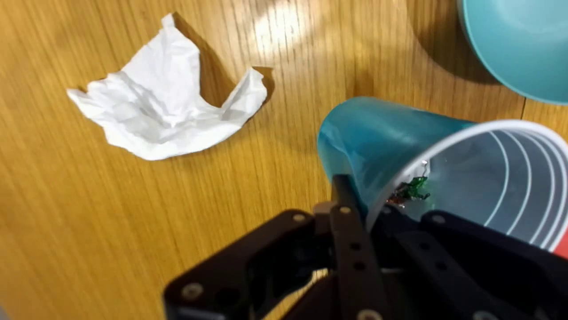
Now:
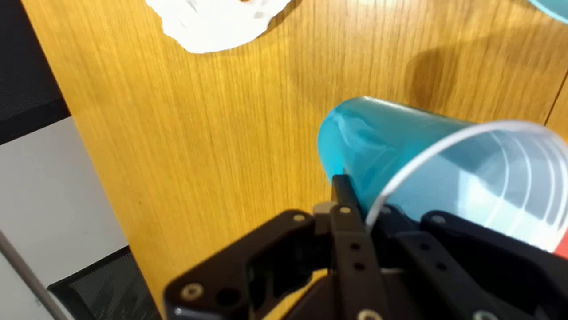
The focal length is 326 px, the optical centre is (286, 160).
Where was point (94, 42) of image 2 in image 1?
[4, 163]
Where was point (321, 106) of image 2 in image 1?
[303, 189]
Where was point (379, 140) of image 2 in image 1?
moved
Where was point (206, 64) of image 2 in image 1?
[164, 168]
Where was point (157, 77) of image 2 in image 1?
[98, 190]
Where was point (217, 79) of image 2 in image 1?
[179, 181]
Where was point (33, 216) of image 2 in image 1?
out of view
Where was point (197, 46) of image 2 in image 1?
[159, 155]
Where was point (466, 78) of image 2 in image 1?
hidden
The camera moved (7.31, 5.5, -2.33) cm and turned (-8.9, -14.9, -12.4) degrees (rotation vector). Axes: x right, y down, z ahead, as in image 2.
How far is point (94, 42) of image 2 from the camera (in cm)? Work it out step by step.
Same point in image 1: (4, 163)
Lens distortion: small
With the camera's turn undone = (4, 163) rotated by (8.9, 14.9, 12.4) degrees = (132, 72)
Parallax in x = 132 - 94 = 38 px
Pixels from centre = 132 - 286 = -154 px
Depth = (focal length * move right - pixels from centre * move ahead) / parallax = (326 * 7.31 - (-154) * (-2.33)) / 38 = (2383.06 - 358.82) / 38 = 2024.24 / 38 = 53.3 cm
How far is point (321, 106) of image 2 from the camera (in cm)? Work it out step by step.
Same point in image 1: (303, 189)
Lens distortion: small
With the camera's turn undone = (303, 189) rotated by (8.9, 14.9, 12.4) degrees = (389, 151)
Parallax in x = 389 - 321 = 68 px
Pixels from centre = 389 - 286 = 103 px
Depth = (focal length * move right - pixels from centre * move ahead) / parallax = (326 * 7.31 - 103 * (-2.33)) / 68 = (2383.06 - (-239.99)) / 68 = 2623.05 / 68 = 38.6 cm
